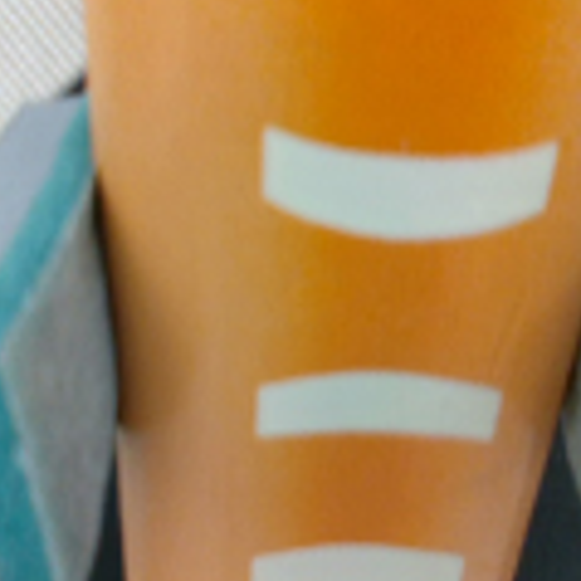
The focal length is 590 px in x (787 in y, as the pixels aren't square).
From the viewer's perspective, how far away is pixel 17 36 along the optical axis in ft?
0.427

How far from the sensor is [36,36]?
13.1 centimetres

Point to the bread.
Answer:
[349,295]

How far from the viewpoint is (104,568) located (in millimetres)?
175

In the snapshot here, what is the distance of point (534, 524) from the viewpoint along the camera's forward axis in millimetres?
166

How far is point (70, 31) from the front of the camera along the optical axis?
13.2 cm

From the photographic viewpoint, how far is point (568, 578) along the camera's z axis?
0.170 meters

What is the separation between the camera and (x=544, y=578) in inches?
6.70
